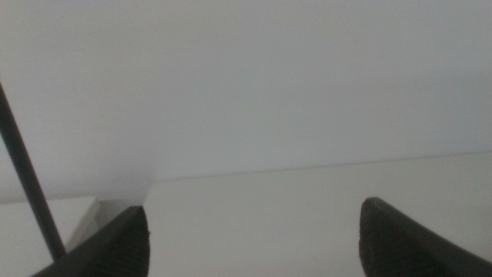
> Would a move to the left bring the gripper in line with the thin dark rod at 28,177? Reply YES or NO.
YES
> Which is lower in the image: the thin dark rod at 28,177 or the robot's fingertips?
the robot's fingertips
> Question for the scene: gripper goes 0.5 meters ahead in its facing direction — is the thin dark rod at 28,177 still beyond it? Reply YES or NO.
NO
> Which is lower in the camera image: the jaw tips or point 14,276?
point 14,276
